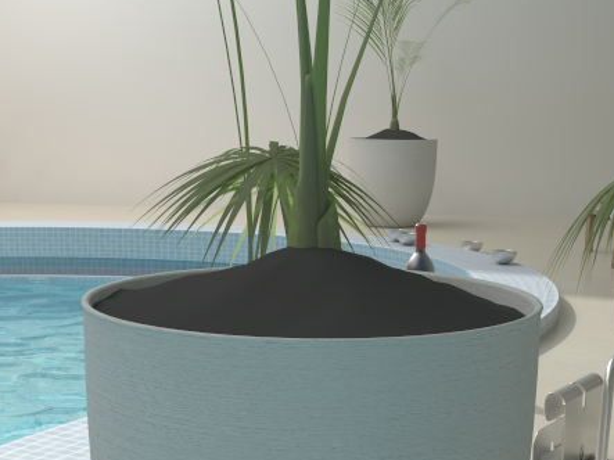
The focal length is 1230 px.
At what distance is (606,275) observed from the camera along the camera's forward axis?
264 inches

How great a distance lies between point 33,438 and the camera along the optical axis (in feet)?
10.0

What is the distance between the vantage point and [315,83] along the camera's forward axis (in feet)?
5.70

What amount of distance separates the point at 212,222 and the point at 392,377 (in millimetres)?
7895

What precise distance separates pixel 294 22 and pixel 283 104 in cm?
67

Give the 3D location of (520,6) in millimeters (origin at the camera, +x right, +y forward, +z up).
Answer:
(1664, 9763, 1740)

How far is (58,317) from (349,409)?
5358 millimetres

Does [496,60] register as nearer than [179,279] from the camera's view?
No

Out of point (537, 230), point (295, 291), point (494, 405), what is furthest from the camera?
point (537, 230)

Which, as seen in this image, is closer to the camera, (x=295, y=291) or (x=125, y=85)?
(x=295, y=291)

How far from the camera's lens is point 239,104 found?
34.0 feet

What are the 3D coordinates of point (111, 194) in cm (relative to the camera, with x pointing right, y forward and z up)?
(-170, 1069, 30)

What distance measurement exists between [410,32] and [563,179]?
1688mm

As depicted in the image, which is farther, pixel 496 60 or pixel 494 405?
pixel 496 60

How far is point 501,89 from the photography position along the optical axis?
9.86 m

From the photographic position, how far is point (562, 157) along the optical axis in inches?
386

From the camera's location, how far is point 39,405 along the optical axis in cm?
473

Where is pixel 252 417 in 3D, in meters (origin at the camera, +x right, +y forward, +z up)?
(-0.07, 1.48, -0.23)

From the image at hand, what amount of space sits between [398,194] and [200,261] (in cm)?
169

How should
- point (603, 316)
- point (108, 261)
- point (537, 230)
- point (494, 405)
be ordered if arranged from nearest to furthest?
point (494, 405)
point (603, 316)
point (108, 261)
point (537, 230)

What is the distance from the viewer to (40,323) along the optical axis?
6.47 m

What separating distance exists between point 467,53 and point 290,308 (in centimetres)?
847

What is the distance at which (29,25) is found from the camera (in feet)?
35.1
